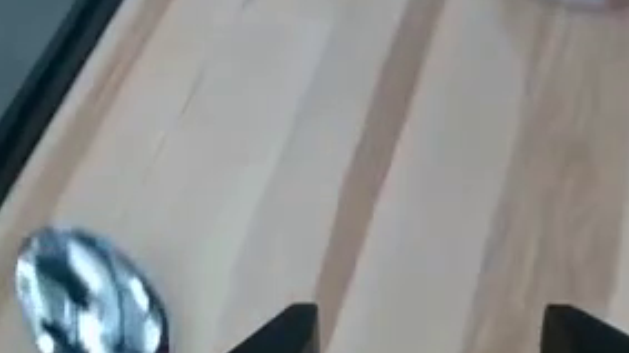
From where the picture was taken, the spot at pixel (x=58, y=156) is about 0.303 m away.
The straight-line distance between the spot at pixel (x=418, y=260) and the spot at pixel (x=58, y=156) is 0.154 m.
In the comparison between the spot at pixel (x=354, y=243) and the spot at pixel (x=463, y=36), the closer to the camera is the spot at pixel (x=354, y=243).
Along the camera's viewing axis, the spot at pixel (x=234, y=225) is 0.277 m out.
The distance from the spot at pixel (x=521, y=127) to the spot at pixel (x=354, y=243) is 0.083 m.
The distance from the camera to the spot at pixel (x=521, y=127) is 0.285 m.
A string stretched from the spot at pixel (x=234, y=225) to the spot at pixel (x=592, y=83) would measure 0.156 m.
